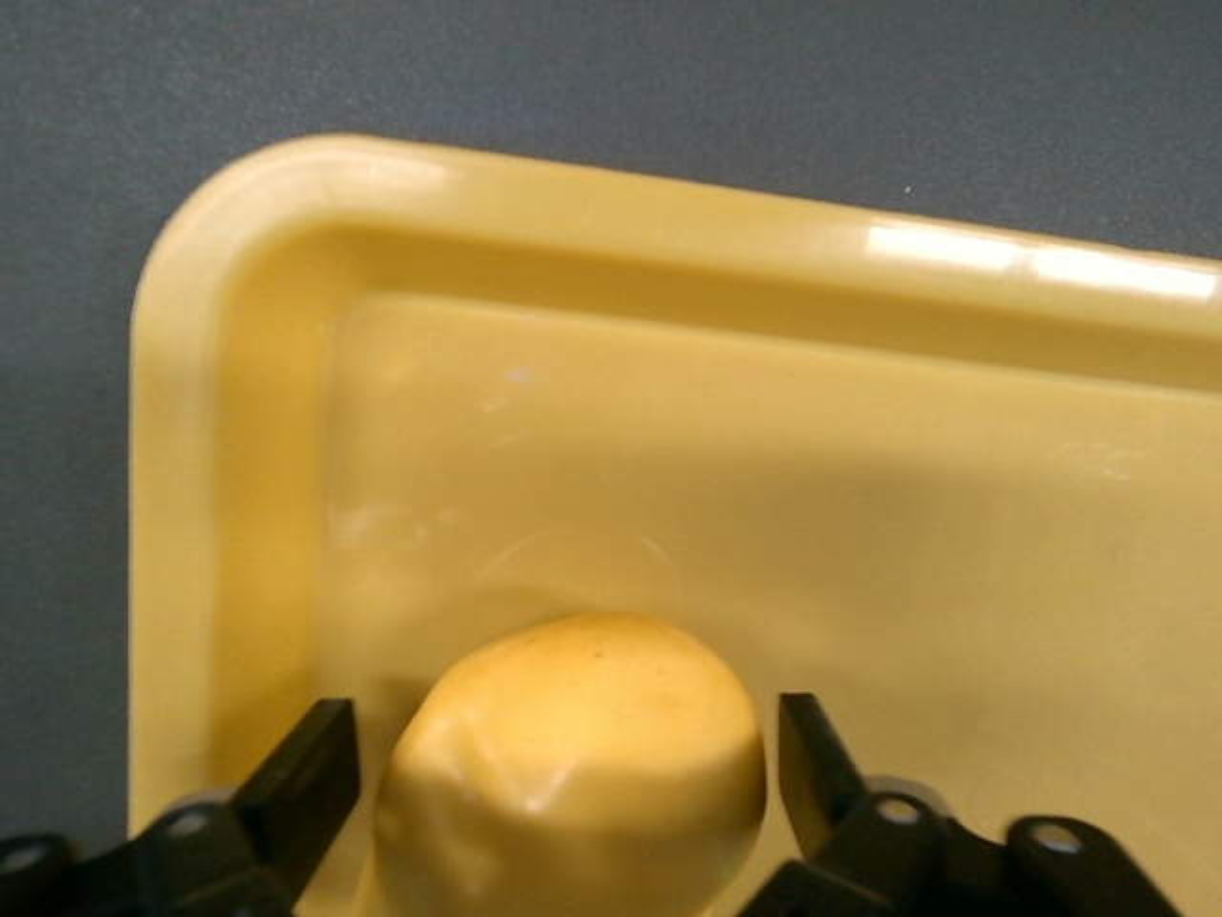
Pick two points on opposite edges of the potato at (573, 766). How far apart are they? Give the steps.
True size ≈ 7.0 cm
Endpoints: (388, 766), (764, 766)
Apparent size = 764 - 388 = 376 px
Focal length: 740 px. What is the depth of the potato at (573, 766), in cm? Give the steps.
Depth = focal length × true size / apparent size = 740 × 7.0 / 376 = 13.8 cm
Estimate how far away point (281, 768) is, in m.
0.121
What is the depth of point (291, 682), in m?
0.157
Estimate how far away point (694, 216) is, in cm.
13.4
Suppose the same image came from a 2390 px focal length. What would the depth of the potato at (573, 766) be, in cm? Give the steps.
Depth = focal length × true size / apparent size = 2390 × 7.0 / 376 = 44.5 cm
